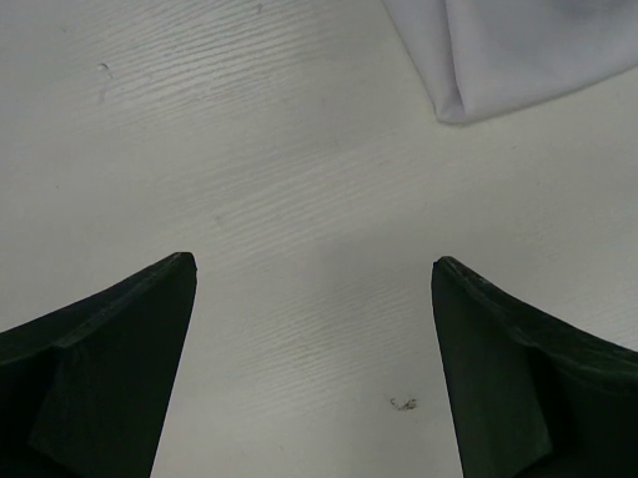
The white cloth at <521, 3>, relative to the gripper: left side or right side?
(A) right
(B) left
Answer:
A
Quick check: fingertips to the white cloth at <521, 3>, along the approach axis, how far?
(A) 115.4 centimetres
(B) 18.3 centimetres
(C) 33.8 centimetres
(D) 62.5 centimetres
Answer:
B
